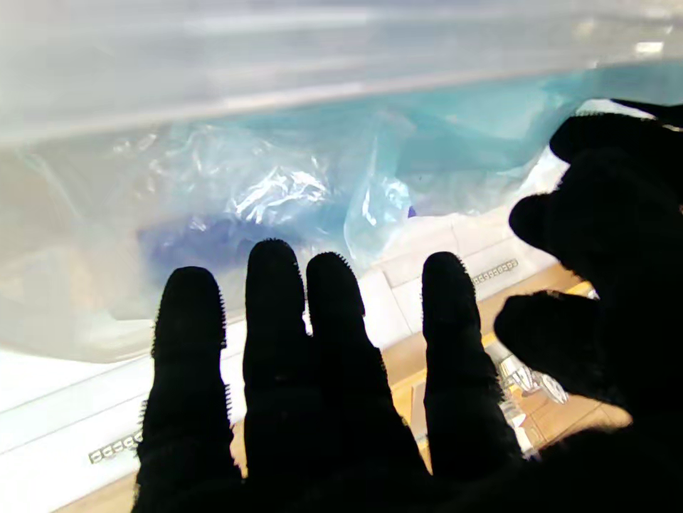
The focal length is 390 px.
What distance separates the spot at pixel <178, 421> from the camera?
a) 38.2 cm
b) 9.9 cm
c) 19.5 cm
b) 9.9 cm
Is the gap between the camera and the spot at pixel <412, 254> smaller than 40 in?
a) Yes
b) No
a) Yes
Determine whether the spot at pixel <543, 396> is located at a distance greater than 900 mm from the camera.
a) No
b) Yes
a) No
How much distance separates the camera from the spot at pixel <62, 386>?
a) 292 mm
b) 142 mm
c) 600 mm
a) 292 mm
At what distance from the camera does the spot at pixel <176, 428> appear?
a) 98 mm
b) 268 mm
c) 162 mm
a) 98 mm
